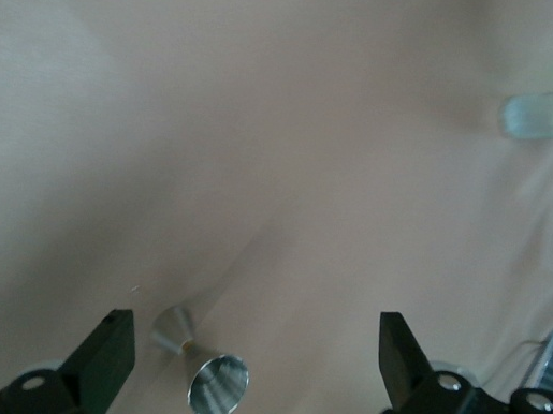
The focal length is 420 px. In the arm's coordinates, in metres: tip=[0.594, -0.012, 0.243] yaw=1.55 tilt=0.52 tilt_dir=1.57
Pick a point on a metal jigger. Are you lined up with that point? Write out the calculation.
Metal jigger: pixel (230, 375)
Spot straight below the gripper: (137, 211)
Gap right in the image ≈ 0.050 m
Gap up in the image ≈ -0.125 m
Image right, in the arm's axes = (cos(yaw), sin(yaw)) = (cos(1.55), sin(1.55)) = (0.021, 1.000)
Image up, in the arm's axes = (-sin(yaw), cos(yaw)) = (-1.000, 0.021)
Move = gap right · image right + gap up · image up = 0.050 · (0.021, 1.000) + (-0.125) · (-1.000, 0.021) = (0.126, 0.047) m
Goal = tip + move = (0.594, -0.012) + (0.126, 0.047) = (0.720, 0.035) m
Distance to move = √(0.126² + 0.047²) = 0.134 m
Lined up (within 0.02 m)? 0.134 ≥ 0.02, so no
